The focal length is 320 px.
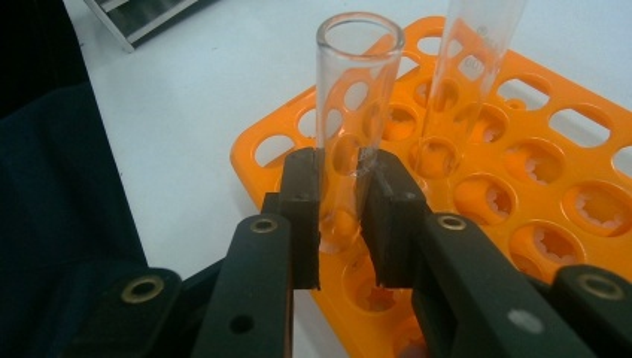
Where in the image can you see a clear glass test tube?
(356, 96)

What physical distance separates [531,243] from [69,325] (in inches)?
12.44

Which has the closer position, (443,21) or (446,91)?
(446,91)

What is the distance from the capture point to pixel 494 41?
7.2 centimetres

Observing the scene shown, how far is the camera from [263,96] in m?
0.226

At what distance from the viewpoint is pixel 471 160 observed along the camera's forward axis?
4.52 inches

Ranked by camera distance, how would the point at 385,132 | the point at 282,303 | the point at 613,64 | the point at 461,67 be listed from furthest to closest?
the point at 613,64, the point at 385,132, the point at 461,67, the point at 282,303

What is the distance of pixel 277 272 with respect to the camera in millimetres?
60

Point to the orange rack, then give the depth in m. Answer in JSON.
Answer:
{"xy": [522, 194], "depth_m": 0.105}

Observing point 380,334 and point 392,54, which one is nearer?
point 392,54

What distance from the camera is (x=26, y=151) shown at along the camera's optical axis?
1.020 feet

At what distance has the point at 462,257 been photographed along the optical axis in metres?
0.063

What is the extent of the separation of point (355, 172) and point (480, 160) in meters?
0.059

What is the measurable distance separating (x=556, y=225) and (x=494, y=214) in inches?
0.67

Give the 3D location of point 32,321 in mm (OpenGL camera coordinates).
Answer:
(-220, -110, -250)

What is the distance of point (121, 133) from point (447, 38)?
237 millimetres

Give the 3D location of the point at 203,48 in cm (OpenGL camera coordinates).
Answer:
(-9.4, 11.1, -27.1)

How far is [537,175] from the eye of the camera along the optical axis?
10.9 centimetres

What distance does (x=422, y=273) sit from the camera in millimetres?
76
